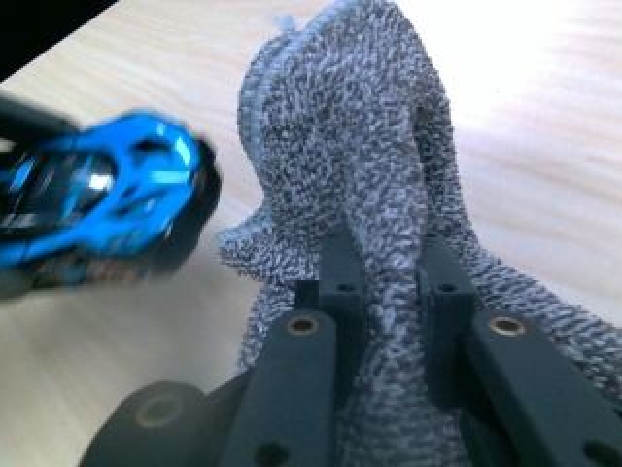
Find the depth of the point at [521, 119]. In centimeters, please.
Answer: About 21.5cm
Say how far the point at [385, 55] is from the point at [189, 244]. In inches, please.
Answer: About 3.6in
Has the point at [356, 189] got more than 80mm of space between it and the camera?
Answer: Yes
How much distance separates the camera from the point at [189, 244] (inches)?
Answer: About 5.9in
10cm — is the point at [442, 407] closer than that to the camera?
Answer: Yes
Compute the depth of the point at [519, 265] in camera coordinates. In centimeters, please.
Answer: About 17.1cm
